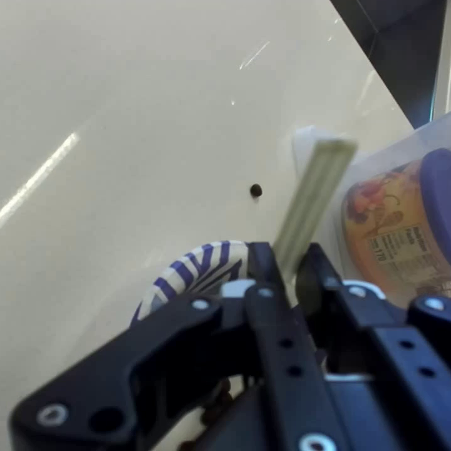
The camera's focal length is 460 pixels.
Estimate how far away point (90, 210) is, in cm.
20.7
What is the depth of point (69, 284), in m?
0.191
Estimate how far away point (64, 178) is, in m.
0.202
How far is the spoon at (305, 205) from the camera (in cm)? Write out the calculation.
True span ~ 1.1 cm
Opposite edges: (291, 198), (322, 213)
Apparent span = sqrt((322 - 291)**2 + (213 - 198)**2) = 34 px
Depth = focal length * true span / apparent span = 460 * 1.1 / 34 = 14.9 cm
